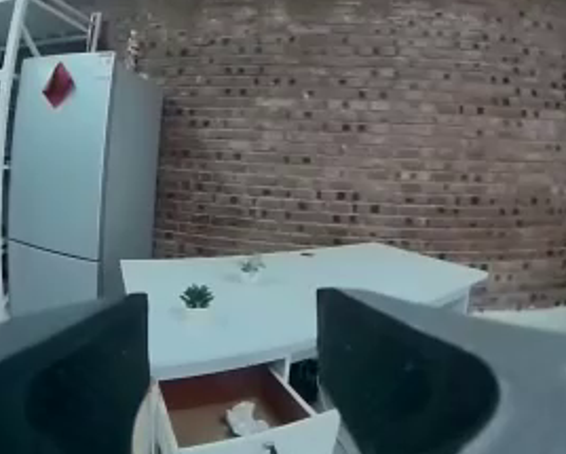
Measured from the camera, the surface at <134, 205> is 4.5 feet away.
Looking at the surface at <165, 260> and the surface at <480, 248>, the one further back is the surface at <480, 248>.
Between the surface at <336, 157> and the surface at <410, 288>, the one lying at greater depth is the surface at <336, 157>.
Between the surface at <9, 112> and the surface at <469, 51>, the object deeper in the scene is the surface at <469, 51>.
In the real scene, the surface at <410, 288> and the surface at <336, 157> are separated by 2.5 feet, point to point.
The real-world distance between the surface at <9, 112> and the surface at <134, 205> is approximately 2.4 feet.
The surface at <469, 51> and the surface at <165, 260> are 5.7 feet apart.
